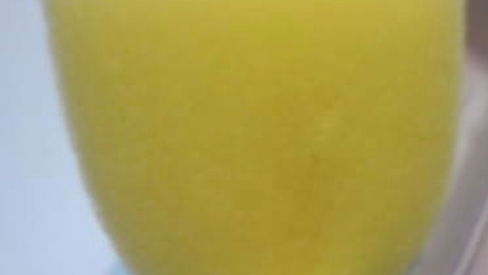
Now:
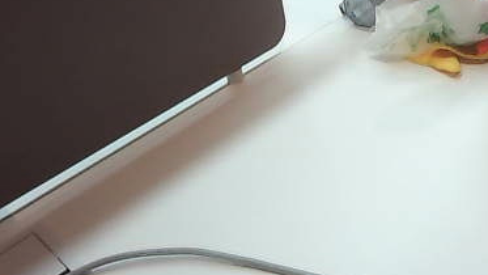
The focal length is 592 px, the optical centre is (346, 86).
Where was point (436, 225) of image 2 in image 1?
out of view
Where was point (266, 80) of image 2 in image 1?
out of view
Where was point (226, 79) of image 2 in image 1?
out of view
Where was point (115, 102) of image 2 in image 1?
out of view
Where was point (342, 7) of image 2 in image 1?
out of view
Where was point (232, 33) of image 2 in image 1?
out of view
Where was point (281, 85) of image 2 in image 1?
out of view
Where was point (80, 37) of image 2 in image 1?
out of view
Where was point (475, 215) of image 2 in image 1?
out of view
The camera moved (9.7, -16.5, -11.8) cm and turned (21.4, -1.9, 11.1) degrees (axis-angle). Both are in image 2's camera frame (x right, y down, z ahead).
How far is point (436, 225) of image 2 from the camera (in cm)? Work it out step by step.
Same point in image 1: out of view, so can't triangulate
Depth ≈ 58.5 cm
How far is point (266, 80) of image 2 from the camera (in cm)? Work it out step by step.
Same point in image 1: out of view, so can't triangulate
Depth ≈ 83.5 cm
